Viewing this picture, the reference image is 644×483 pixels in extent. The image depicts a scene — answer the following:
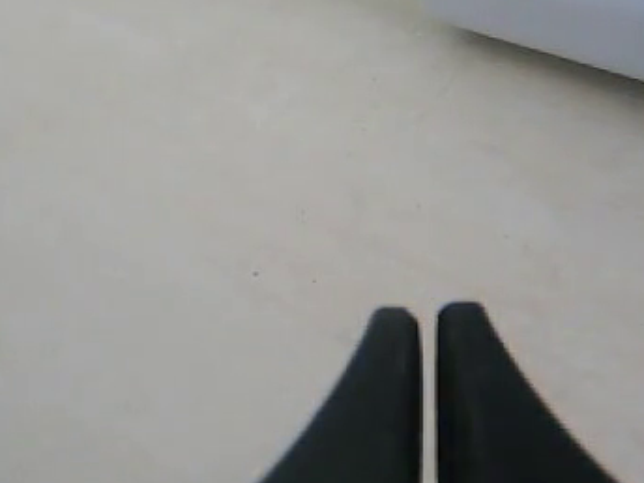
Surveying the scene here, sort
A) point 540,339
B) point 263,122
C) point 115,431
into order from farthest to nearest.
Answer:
point 263,122
point 115,431
point 540,339

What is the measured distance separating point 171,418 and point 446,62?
0.25 meters

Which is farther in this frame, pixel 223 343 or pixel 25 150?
pixel 25 150

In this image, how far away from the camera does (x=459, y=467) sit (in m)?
0.09

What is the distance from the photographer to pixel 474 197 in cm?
45.8

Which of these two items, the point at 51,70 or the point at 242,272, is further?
the point at 51,70

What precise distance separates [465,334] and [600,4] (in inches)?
14.29

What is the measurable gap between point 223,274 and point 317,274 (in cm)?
5.4

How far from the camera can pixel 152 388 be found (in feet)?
1.49

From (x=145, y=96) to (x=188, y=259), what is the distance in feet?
0.54

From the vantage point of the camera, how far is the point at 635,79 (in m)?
0.47

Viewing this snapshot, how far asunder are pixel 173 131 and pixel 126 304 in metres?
0.13

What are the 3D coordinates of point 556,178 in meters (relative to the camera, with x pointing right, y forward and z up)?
(0.115, 0.445, 0.030)

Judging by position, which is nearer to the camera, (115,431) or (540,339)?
(540,339)

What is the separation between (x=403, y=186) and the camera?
1.577 feet

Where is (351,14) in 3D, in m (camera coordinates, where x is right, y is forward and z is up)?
(0.018, 0.603, 0.151)

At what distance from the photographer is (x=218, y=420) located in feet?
1.41

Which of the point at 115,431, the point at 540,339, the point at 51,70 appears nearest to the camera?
the point at 540,339

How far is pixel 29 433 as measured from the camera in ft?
1.53

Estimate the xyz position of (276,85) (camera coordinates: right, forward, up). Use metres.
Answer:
(-0.029, 0.580, 0.098)

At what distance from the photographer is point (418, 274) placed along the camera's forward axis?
1.441 feet

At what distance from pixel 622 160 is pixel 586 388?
0.410ft

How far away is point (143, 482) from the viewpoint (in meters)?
0.42
